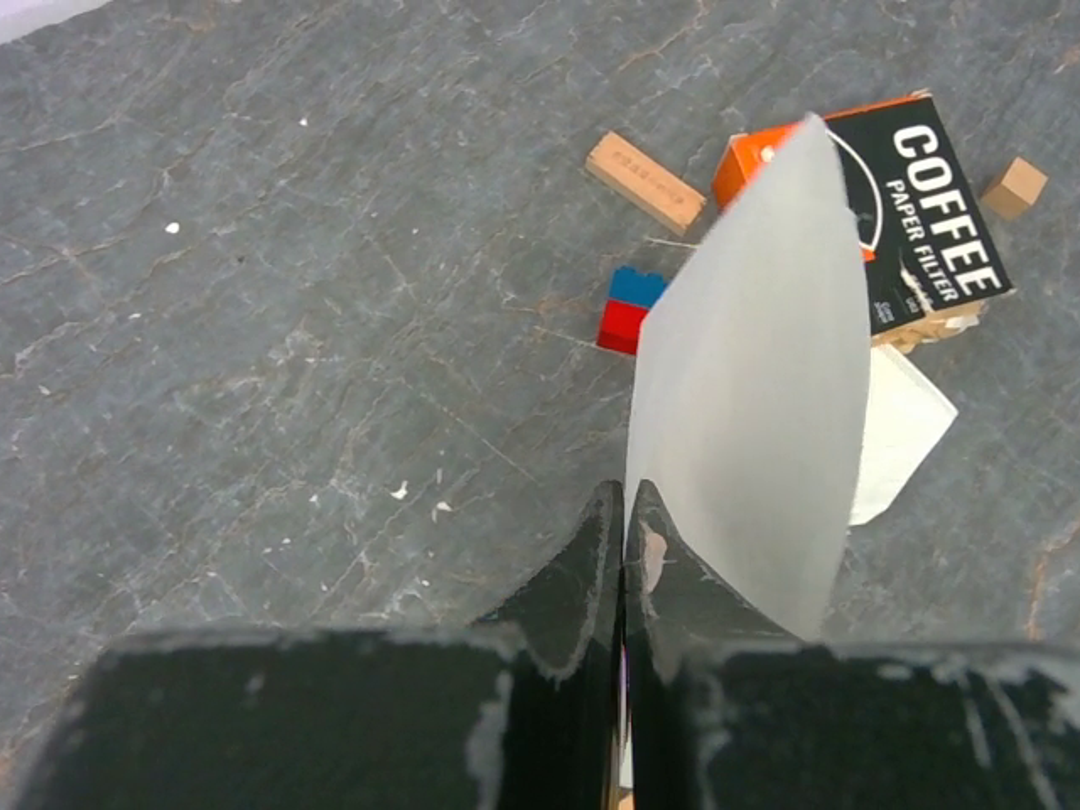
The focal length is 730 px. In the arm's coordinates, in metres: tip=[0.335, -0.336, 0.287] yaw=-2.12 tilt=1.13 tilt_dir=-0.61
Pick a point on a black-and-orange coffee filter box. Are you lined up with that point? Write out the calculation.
Black-and-orange coffee filter box: pixel (920, 221)
Where the gripper would land if lowered vertically: (570, 555)
Error right in the picture ≈ 0.196 m
Error up in the picture ≈ 0.185 m
Picture right, in the arm's axes = (cos(yaw), sin(yaw)) = (cos(-2.12), sin(-2.12)) = (-0.522, -0.853)
Picture up, in the arm's axes = (-sin(yaw), cos(yaw)) = (0.853, -0.522)
Move = error right × picture right + error up × picture up = 0.196 × (-0.522, -0.853) + 0.185 × (0.853, -0.522) = (0.055, -0.264) m
Target = tip + move = (0.335, -0.336) + (0.055, -0.264) = (0.390, -0.600) m
Distance to move = √(0.055² + (-0.264)²) = 0.270 m
Lined up (within 0.02 m)? 0.270 ≥ 0.02, so no
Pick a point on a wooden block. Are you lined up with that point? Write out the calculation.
Wooden block: pixel (645, 179)
Where the gripper would land if lowered vertically: (570, 555)
Error right in the picture ≈ 0.042 m
Error up in the picture ≈ 0.223 m
Picture right, in the arm's axes = (cos(yaw), sin(yaw)) = (cos(-2.12), sin(-2.12)) = (-0.522, -0.853)
Picture up, in the arm's axes = (-sin(yaw), cos(yaw)) = (0.853, -0.522)
Move = error right × picture right + error up × picture up = 0.042 × (-0.522, -0.853) + 0.223 × (0.853, -0.522) = (0.168, -0.152) m
Target = tip + move = (0.335, -0.336) + (0.168, -0.152) = (0.503, -0.488) m
Distance to move = √(0.168² + (-0.152)²) = 0.227 m
Lined up (within 0.02 m)? 0.227 ≥ 0.02, so no
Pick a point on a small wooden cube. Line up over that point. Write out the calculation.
Small wooden cube: pixel (1018, 184)
Where the gripper would land if lowered vertically: (570, 555)
Error right in the picture ≈ 0.284 m
Error up in the picture ≈ 0.232 m
Picture right, in the arm's axes = (cos(yaw), sin(yaw)) = (cos(-2.12), sin(-2.12)) = (-0.522, -0.853)
Picture up, in the arm's axes = (-sin(yaw), cos(yaw)) = (0.853, -0.522)
Move = error right × picture right + error up × picture up = 0.284 × (-0.522, -0.853) + 0.232 × (0.853, -0.522) = (0.050, -0.363) m
Target = tip + move = (0.335, -0.336) + (0.050, -0.363) = (0.385, -0.699) m
Distance to move = √(0.050² + (-0.363)²) = 0.366 m
Already lined up (within 0.02 m)? 0.366 ≥ 0.02, so no
